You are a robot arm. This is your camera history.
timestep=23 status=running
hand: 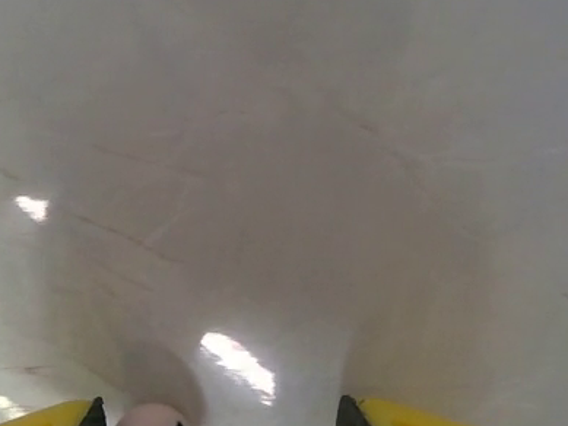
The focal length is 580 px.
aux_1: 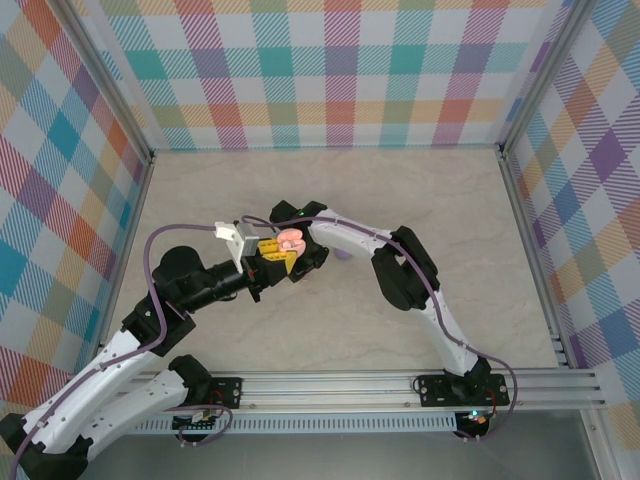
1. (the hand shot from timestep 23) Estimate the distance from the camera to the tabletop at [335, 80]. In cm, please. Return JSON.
{"estimate_cm": 7.6}
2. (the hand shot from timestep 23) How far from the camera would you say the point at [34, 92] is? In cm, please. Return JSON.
{"estimate_cm": 7.7}
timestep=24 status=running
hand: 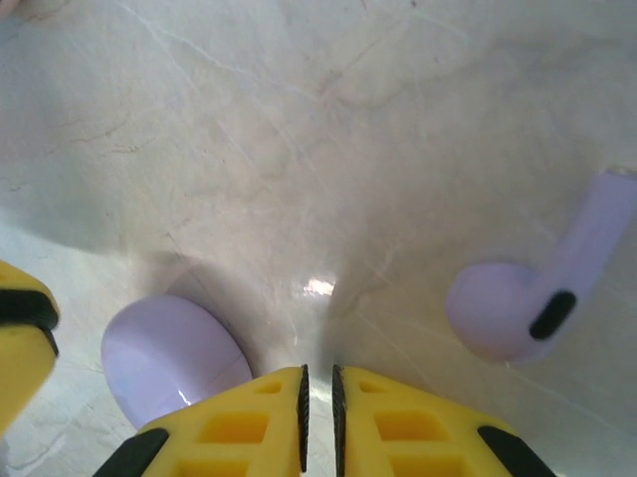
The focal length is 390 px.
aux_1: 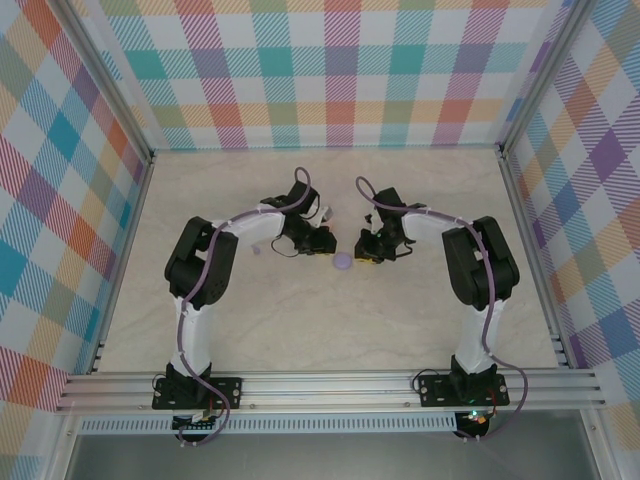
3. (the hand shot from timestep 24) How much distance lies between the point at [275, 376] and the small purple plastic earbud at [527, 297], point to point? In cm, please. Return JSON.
{"estimate_cm": 5.2}
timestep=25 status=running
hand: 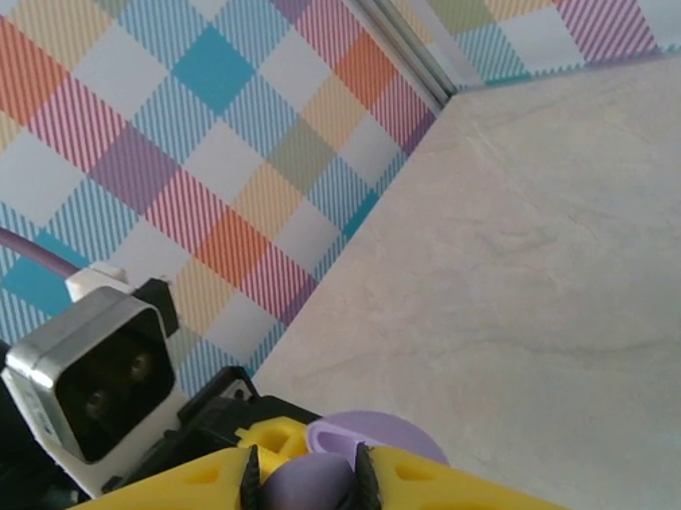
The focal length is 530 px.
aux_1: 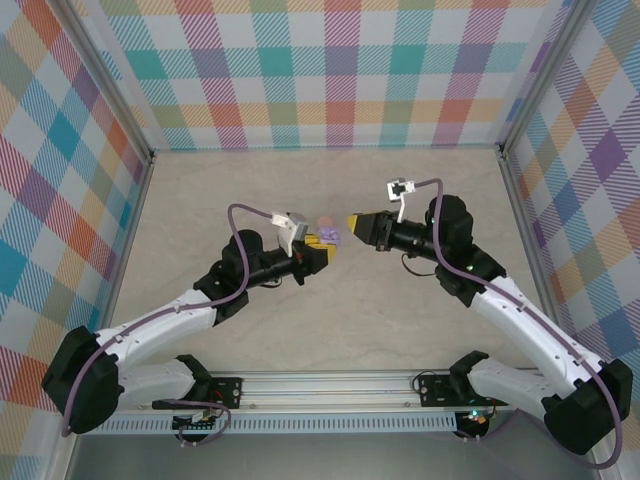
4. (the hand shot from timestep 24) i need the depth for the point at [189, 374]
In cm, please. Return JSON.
{"estimate_cm": 9.3}
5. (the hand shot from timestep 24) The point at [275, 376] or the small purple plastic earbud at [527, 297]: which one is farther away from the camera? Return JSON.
{"estimate": "point at [275, 376]"}
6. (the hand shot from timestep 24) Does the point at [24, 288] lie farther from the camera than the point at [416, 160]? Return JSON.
{"estimate": true}
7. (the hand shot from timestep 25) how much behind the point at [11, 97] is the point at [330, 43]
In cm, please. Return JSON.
{"estimate_cm": 20.7}
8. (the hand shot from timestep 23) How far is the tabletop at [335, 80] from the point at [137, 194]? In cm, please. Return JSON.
{"estimate_cm": 3.2}
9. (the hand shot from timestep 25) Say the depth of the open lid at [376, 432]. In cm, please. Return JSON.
{"estimate_cm": 15.1}
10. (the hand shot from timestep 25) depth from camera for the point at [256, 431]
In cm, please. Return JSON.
{"estimate_cm": 18.3}
